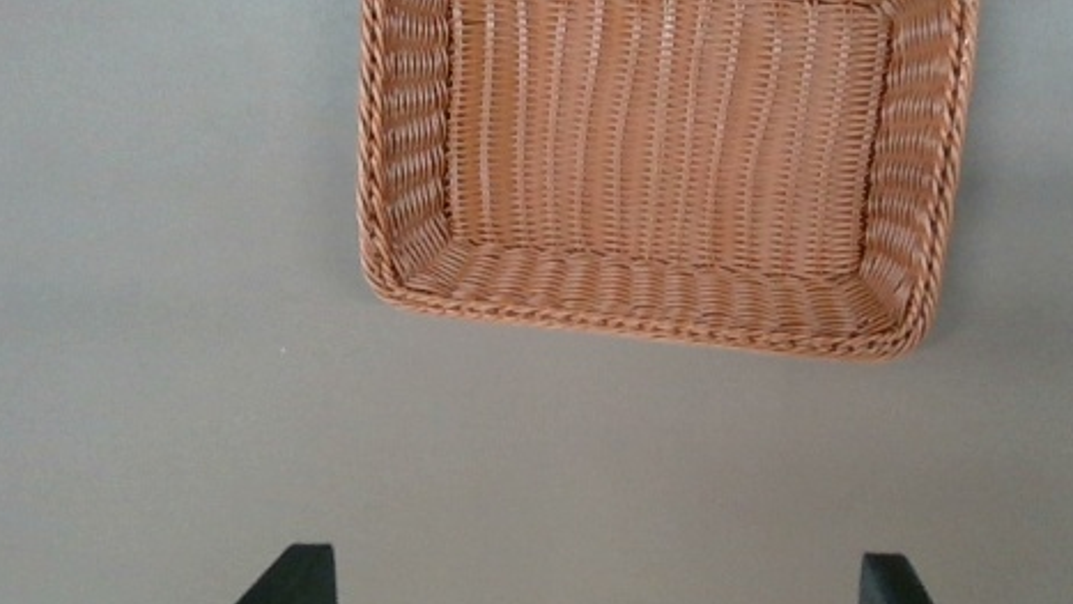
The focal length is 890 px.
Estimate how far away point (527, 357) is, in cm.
59.8
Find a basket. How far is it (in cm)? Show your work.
Location: (665, 122)
Edges: (361, 93), (960, 152)
Size in the image = √((960 − 361)² + (152 − 93)²) = 602 px
Actual size ≈ 34.2 cm
Distance = focal length × actual size / size in the image = 890 × 34.2 / 602 = 50.6 cm
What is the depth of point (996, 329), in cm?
57.8
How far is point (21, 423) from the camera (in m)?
0.626
